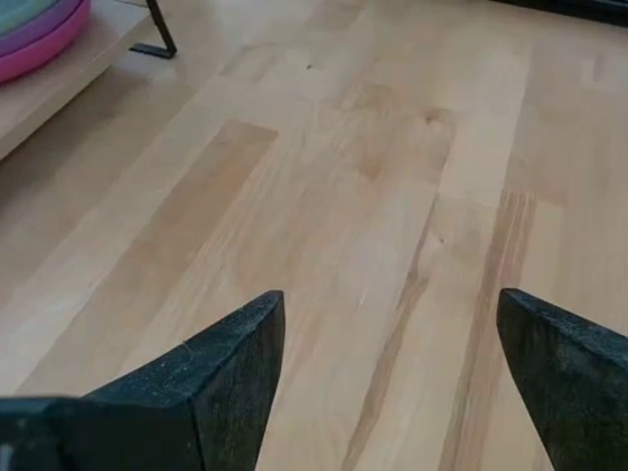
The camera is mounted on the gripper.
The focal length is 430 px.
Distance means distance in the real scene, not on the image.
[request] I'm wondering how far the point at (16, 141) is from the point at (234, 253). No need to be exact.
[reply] roughly 18 cm
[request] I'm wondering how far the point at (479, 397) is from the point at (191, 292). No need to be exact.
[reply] roughly 19 cm
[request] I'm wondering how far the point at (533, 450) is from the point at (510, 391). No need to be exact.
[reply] roughly 3 cm
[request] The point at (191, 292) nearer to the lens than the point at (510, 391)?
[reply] No
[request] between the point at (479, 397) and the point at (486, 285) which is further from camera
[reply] The point at (486, 285) is further.
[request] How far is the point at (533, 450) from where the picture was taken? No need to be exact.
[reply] The depth is 21 cm.
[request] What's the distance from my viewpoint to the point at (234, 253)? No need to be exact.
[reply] It's 30 cm away.
